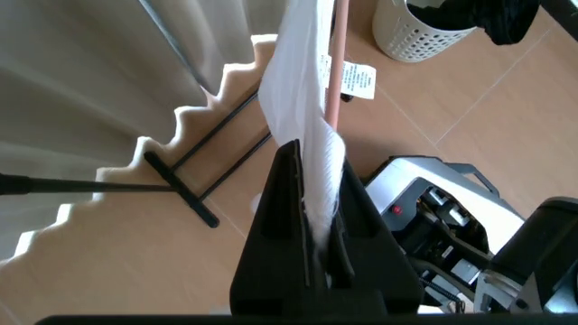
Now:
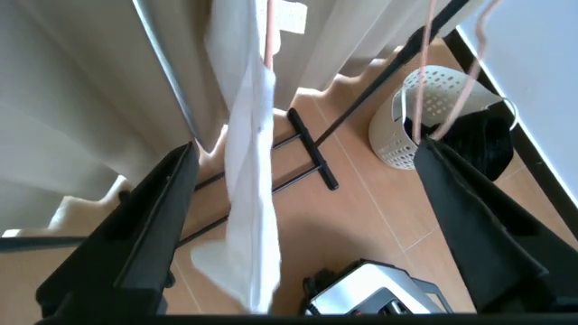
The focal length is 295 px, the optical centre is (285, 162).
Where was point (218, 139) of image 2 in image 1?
[221, 80]
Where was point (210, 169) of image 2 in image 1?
[220, 112]
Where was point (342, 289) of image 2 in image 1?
[375, 188]
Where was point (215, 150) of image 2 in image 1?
[221, 91]
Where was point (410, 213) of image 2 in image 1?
[433, 105]
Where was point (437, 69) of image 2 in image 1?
out of view
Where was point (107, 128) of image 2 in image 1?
[104, 79]
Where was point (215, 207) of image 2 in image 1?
[236, 146]
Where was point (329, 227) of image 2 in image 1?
[352, 138]
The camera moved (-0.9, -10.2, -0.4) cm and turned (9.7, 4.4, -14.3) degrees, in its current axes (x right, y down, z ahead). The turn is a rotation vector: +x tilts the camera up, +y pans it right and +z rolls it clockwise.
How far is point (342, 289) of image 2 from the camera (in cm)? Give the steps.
Match in image 1: (375, 188)
Lens distortion: small
Corrected for the turn = (375, 188) rotated by (-9.7, -4.4, 14.3) degrees = (338, 257)
Shift in y = 257 - 289 = -32 px
Pixels from centre = 257 - 162 = 95 px
Depth = (focal length * move down - pixels from centre * move ahead) / shift = (295 * (-10.2) - 95 * (-0.4)) / (-32) = (-3009 - (-38)) / (-32) = -2971 / (-32) = 92.8 cm
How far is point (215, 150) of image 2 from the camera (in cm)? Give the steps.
Match in image 1: (221, 91)
Lens distortion: small
Corrected for the turn = (221, 91) rotated by (-9.7, -4.4, 14.3) degrees = (213, 125)
Shift in y = 125 - 150 = -25 px
Pixels from centre = 125 - 162 = -37 px
Depth = (focal length * move down - pixels from centre * move ahead) / shift = (295 * (-10.2) - (-37) * (-0.4)) / (-25) = (-3009 - 14.8) / (-25) = -3023.8 / (-25) = 121.0 cm
